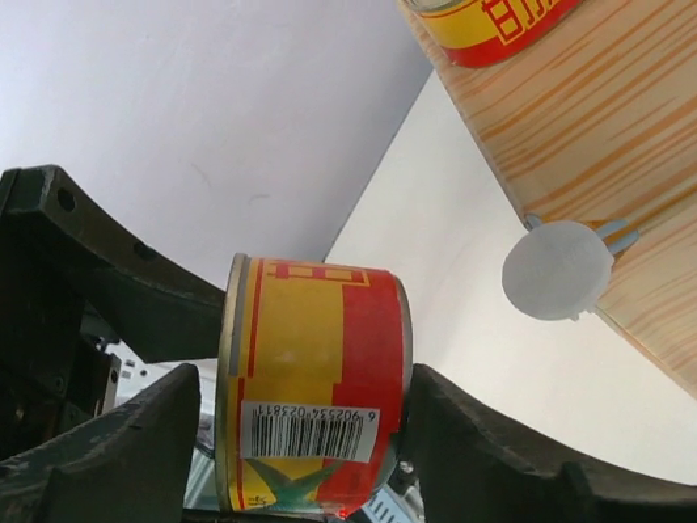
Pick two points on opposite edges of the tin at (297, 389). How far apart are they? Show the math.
True span ≈ 4.3 cm
Edge pixels: (217, 380), (402, 401)
Span in pixels = √((402 - 217)² + (401 - 380)²) = 186 px
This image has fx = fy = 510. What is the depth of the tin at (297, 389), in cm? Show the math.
Distance = focal length · true span / span in pixels = 510 · 4.3 / 186 = 11.8 cm
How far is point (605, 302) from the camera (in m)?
0.198
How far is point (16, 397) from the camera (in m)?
0.161
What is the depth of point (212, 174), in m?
0.732
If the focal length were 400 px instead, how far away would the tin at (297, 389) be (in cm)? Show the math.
Distance = focal length · true span / span in pixels = 400 · 4.3 / 186 = 9.2 cm
